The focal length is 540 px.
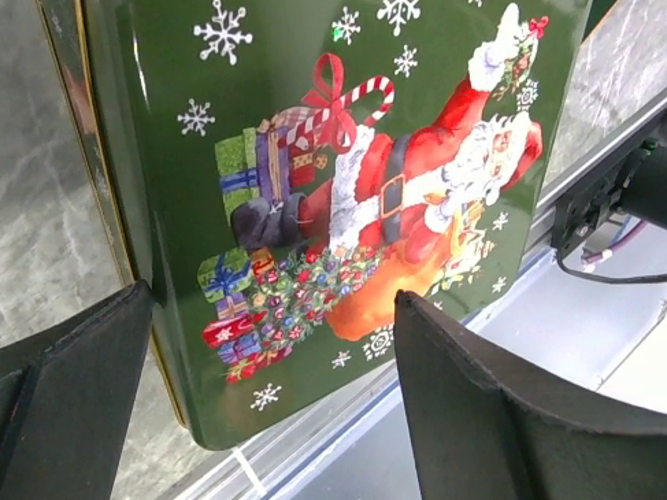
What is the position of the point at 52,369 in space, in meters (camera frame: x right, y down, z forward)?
(-0.048, 0.020, 0.088)

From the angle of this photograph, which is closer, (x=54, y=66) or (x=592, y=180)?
(x=54, y=66)

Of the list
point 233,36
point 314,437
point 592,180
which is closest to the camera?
point 233,36

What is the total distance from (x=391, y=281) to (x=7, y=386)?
0.472 feet

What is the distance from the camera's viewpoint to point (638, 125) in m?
0.47

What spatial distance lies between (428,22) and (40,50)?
11.1 cm

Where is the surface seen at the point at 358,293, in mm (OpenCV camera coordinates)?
(8, 16, 193)

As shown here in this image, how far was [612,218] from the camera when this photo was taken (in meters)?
0.51

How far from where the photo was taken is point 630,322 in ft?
2.67

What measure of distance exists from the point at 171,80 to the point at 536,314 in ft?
1.58

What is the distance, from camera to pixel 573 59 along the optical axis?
20.2 centimetres

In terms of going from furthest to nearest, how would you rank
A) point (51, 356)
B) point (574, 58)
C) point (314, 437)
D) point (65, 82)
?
1. point (314, 437)
2. point (574, 58)
3. point (65, 82)
4. point (51, 356)

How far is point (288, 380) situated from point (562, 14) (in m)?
0.16

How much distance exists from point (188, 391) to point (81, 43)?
0.11 m

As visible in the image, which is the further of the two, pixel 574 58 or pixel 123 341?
pixel 574 58

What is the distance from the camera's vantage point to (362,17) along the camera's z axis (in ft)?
0.45

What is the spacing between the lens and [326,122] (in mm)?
146

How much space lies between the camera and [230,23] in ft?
0.38

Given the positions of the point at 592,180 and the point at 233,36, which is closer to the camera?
the point at 233,36

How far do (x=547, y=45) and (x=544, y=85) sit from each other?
0.050 feet

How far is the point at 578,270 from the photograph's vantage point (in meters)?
0.54

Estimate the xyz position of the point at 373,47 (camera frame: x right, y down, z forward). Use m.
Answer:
(0.010, -0.054, 0.142)

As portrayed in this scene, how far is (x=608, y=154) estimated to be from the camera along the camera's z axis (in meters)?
0.45
